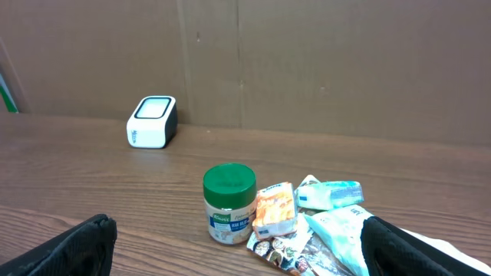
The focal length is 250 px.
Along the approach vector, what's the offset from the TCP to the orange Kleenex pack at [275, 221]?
0.145 m in the pointing direction.
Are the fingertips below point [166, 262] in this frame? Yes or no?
No.
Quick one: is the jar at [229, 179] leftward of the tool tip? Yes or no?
Yes
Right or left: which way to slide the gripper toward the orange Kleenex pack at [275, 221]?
Right, that's it.
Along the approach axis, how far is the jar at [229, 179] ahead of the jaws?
About 0.180 m along the axis.
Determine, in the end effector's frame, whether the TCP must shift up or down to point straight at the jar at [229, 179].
Move the gripper down.
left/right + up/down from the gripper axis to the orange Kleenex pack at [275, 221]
You'd move 0.035 m right and 0.134 m down.
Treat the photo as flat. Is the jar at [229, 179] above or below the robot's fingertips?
The jar at [229, 179] appears above the robot's fingertips in the photo.
